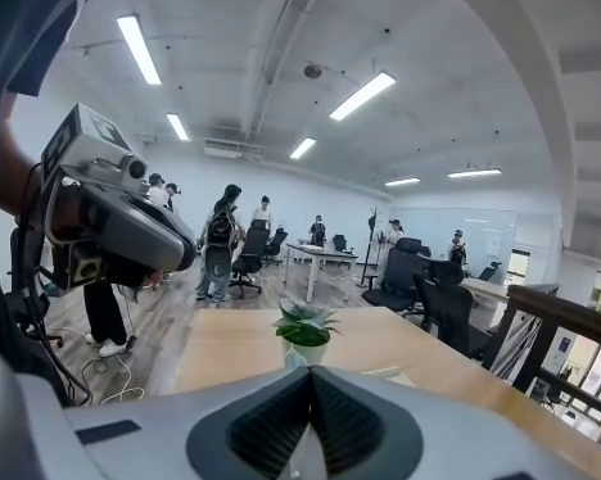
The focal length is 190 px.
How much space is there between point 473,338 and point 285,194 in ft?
16.197

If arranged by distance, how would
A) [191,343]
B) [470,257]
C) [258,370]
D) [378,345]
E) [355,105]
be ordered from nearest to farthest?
[258,370] → [191,343] → [378,345] → [355,105] → [470,257]

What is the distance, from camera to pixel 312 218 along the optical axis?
17.792ft

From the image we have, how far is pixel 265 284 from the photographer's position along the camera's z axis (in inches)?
135.78

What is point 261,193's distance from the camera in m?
5.086

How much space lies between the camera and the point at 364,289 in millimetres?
3882

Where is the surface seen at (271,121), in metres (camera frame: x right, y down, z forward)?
(-0.670, -2.758, 4.222)

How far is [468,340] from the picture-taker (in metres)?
0.920

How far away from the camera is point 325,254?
2.882 meters

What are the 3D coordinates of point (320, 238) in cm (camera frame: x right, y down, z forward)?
(50.8, -5.4, 495.7)

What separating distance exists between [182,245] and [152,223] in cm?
2.7

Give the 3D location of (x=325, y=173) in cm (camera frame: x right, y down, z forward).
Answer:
(70.9, -192.3, 553.1)

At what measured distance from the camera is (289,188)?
17.289ft

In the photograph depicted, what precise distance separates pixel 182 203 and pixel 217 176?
1.115m

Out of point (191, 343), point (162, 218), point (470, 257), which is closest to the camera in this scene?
point (162, 218)

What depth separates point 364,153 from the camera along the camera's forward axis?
17.183ft

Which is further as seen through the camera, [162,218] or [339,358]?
[339,358]

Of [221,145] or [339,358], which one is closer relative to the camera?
[339,358]

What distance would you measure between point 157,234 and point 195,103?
4.699 m

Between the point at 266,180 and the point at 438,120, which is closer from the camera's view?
the point at 438,120

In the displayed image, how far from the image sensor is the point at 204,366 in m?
0.347

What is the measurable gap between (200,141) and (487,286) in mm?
6295

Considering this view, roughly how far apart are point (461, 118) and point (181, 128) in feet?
17.648
